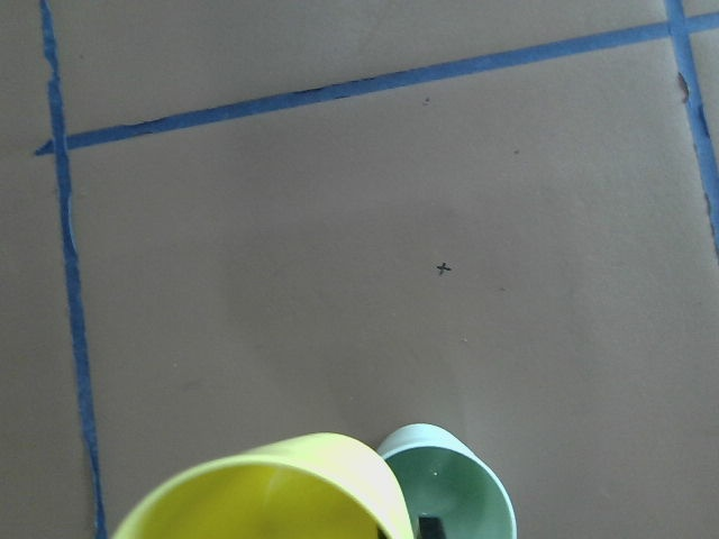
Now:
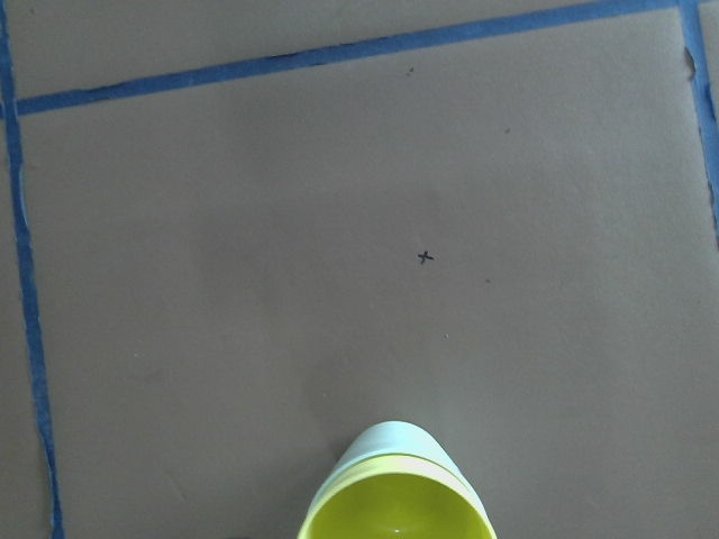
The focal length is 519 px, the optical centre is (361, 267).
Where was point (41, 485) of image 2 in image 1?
[86, 491]
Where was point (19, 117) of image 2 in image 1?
[69, 151]
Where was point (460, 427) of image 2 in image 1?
[481, 429]
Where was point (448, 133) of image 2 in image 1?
[462, 155]
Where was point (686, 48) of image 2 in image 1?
[680, 74]
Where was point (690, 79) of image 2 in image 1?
[684, 101]
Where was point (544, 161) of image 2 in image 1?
[551, 178]
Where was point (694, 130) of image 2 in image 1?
[690, 147]
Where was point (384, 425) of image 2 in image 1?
[411, 427]
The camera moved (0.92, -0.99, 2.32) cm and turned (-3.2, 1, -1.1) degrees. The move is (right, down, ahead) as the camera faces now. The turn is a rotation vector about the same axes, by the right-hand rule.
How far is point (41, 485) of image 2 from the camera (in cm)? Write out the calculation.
In image 1: (86, 491)
Lens distortion: small
With the camera's turn undone = (86, 491) rotated by (3.2, -1, 1.1) degrees = (77, 454)
Shift in x = 77 - 41 = 36 px
Pixels from centre = 77 - 361 = -284 px
Depth = (focal length * move right - pixels from centre * move ahead) / shift = (519 * 0.92 - (-284) * 2.32) / 36 = (477.48 - (-658.88)) / 36 = 1136.36 / 36 = 31.6 cm
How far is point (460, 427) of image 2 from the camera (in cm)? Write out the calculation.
In image 1: (481, 429)
Lens distortion: small
With the camera's turn undone = (481, 429) rotated by (3.2, -1, 1.1) degrees = (467, 399)
Shift in y = 399 - 427 = -28 px
Pixels from centre = 399 - 267 = 132 px
Depth = (focal length * move down - pixels from centre * move ahead) / shift = (519 * (-0.99) - 132 * 2.32) / (-28) = (-513.81 - 306.24) / (-28) = -820.05 / (-28) = 29.3 cm
